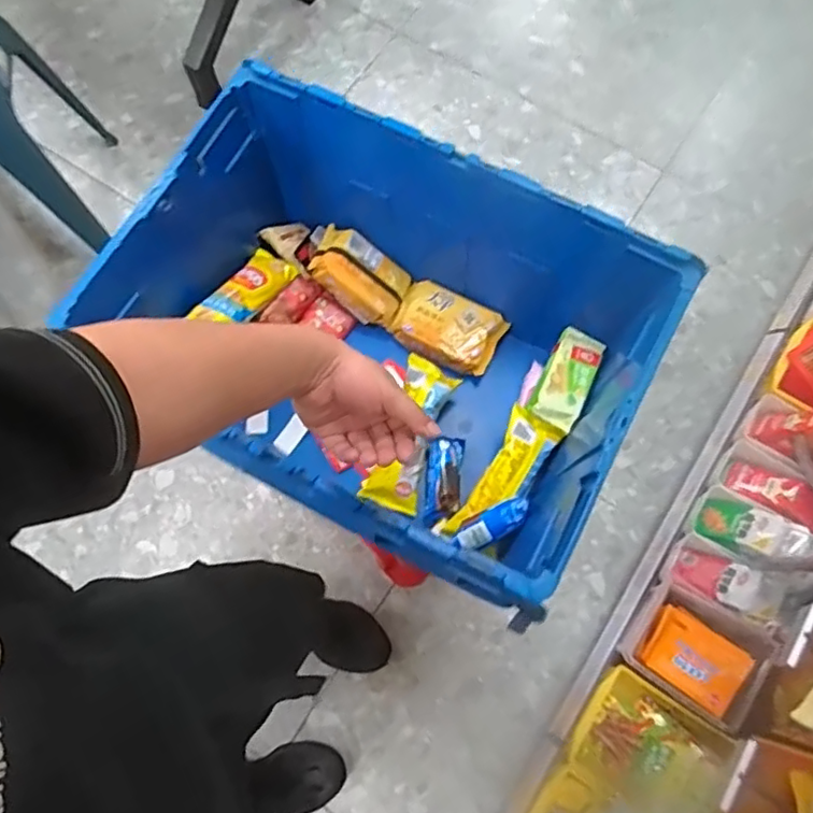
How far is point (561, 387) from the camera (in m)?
0.856
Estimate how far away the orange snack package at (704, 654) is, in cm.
105.7
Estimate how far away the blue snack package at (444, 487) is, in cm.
90.4
